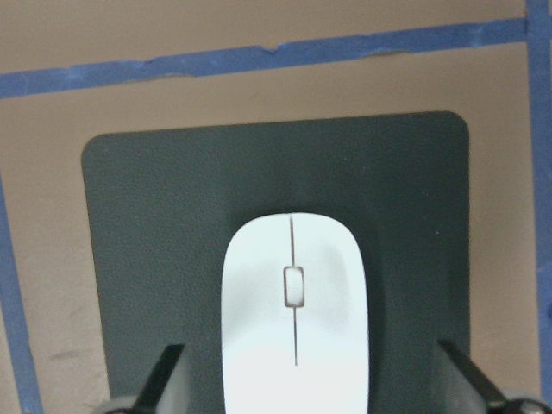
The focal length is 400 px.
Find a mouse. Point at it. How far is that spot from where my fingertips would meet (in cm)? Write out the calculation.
Where the fingertips would meet: at (307, 351), depth ≈ 16.0 cm
Mouse: at (294, 310), depth ≈ 16.2 cm
Forward = object depth - fingertip depth = 16.2 - 16.0 = 0.2 cm
Right of the fingertips ≈ -0.5 cm
Down from the fingertips ≈ -1.6 cm
Total distance = sqrt(forward^2 + right^2 + down^2) = sqrt(0.2^2 + (-0.5)^2 + (-1.6)^2) = 1.7 cm
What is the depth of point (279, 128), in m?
0.172
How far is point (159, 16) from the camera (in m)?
0.167
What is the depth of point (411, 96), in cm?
17.1
